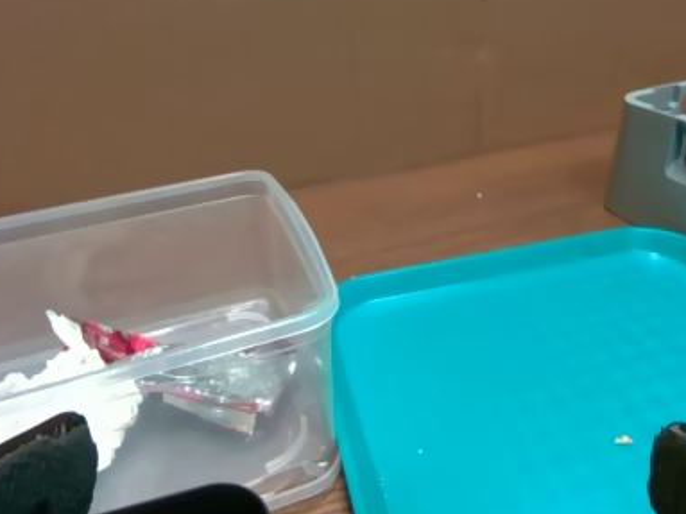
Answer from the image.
Measured from the camera, pixel (x=369, y=439) is 31.5 cm away.
From the viewpoint, pixel (x=316, y=54) is farther than pixel (x=647, y=344) by approximately 21.2 cm.
In this image, the depth of pixel (x=278, y=244) is roughly 37.2 cm.
The front-to-back separation from pixel (x=672, y=477) back to pixel (x=357, y=402) is 25.2 cm.
